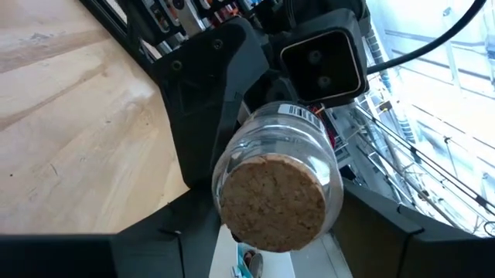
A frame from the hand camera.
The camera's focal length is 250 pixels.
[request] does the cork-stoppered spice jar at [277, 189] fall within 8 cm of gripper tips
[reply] yep
